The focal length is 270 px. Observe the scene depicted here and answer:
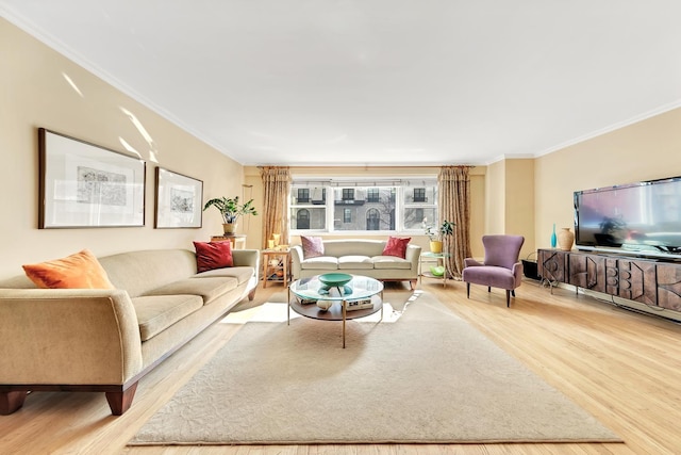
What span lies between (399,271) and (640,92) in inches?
131

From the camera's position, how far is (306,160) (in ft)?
17.5

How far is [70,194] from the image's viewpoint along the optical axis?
2.10 meters

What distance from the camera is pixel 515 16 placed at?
1.70 m

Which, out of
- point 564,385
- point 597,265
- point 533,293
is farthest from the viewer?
point 533,293

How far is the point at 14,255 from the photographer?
178 cm

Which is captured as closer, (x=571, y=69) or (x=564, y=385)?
(x=564, y=385)

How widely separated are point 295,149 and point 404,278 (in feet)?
9.26

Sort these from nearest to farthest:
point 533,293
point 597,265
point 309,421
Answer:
point 309,421
point 597,265
point 533,293

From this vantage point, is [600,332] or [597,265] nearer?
[600,332]

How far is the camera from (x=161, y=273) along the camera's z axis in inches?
106

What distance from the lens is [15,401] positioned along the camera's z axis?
59.6 inches

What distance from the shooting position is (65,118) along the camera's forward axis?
6.84ft

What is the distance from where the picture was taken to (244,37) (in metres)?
1.90

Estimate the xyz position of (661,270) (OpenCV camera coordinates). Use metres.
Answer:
(3.19, 0.42, 2.70)

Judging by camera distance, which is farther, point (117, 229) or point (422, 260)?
point (422, 260)

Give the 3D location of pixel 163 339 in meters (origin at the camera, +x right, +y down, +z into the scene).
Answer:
(-1.20, 0.76, 1.83)

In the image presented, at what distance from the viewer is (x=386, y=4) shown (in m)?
1.62

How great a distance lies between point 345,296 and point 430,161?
155 inches

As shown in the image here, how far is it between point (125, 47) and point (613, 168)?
18.1 feet

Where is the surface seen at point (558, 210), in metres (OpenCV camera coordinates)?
(3.57, -0.28, 4.45)

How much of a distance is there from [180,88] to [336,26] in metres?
1.76

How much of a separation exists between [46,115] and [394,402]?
308 centimetres
